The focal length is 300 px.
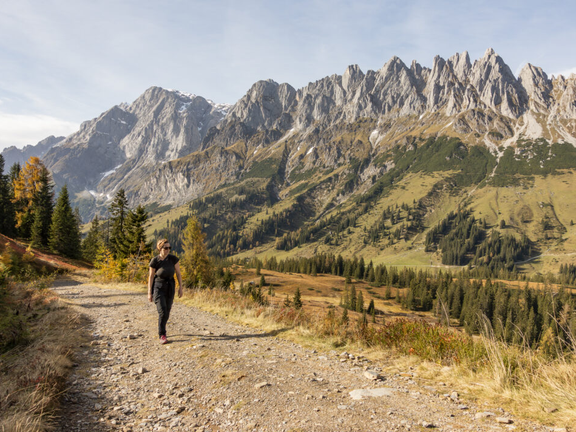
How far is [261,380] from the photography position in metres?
6.95

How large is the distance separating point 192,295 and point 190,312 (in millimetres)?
4600

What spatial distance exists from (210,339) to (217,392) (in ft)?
13.9

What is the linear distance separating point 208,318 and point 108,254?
23844mm

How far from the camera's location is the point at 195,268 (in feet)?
142

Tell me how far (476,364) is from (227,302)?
12.4 m

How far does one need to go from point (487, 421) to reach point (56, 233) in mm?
66089

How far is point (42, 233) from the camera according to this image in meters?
57.8

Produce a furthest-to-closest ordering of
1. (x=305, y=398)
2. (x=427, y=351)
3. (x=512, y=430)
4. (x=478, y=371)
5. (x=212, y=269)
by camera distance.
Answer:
(x=212, y=269) > (x=427, y=351) > (x=478, y=371) > (x=305, y=398) > (x=512, y=430)

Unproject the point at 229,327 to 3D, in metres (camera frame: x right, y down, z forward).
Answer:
(-2.41, 4.61, 12.45)

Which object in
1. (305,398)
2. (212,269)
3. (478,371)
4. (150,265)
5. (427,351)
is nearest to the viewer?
(305,398)

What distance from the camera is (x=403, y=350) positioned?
9.39 m

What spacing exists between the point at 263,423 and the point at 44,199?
247ft

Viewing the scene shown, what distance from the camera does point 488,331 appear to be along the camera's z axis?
8.54m

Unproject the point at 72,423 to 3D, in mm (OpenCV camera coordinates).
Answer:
(-3728, 3586, 5187)

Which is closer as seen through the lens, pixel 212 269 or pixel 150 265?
pixel 150 265

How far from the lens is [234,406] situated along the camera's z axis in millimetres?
5841

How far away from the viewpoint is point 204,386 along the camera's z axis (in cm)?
675

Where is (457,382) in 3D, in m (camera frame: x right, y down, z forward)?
(3.82, 3.77, 6.94)

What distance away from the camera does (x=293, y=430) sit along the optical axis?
494 centimetres

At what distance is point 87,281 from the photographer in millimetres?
31798

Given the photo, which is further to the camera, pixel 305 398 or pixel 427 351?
pixel 427 351

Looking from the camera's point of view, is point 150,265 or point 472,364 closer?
point 472,364
